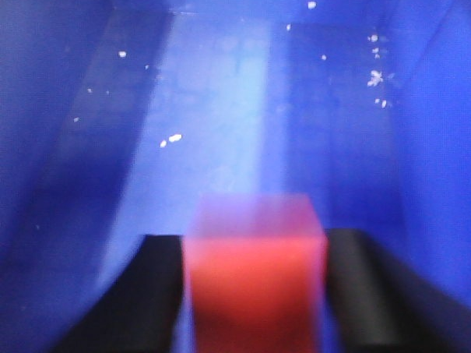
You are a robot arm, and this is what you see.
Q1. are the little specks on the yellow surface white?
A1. the specks are white, but the surface is blue, not yellow.

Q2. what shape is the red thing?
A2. boxy, like a cube

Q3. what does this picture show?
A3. a blurry red block between two dark gripper fingers, with a shiny blue surface dotted with white specks behind it.

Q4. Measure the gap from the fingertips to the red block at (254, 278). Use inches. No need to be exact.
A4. 1

